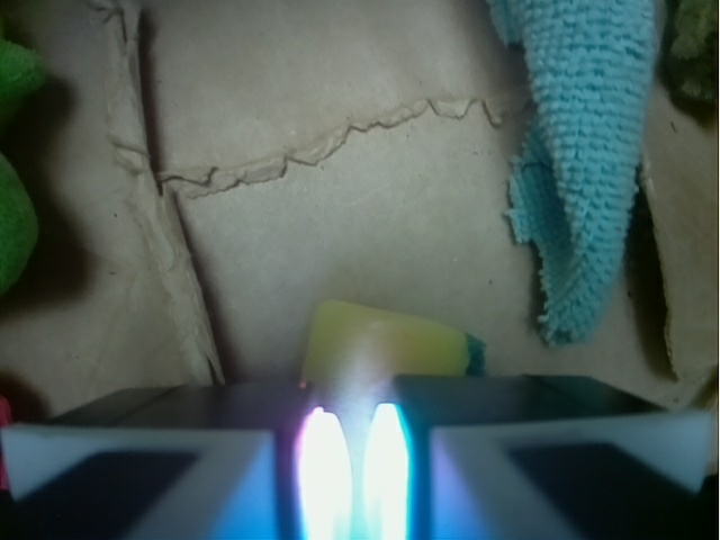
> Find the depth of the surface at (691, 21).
about 7.7 centimeters
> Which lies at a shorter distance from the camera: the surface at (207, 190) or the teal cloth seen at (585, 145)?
the teal cloth seen at (585, 145)
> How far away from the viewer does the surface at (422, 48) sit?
about 8.6 centimeters
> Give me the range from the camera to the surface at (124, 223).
about 8.0 centimeters
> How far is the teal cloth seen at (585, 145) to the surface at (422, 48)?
about 4.6 centimeters
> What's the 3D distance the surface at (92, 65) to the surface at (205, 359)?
about 7.0 centimeters
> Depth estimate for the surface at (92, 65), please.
about 7.8 centimeters
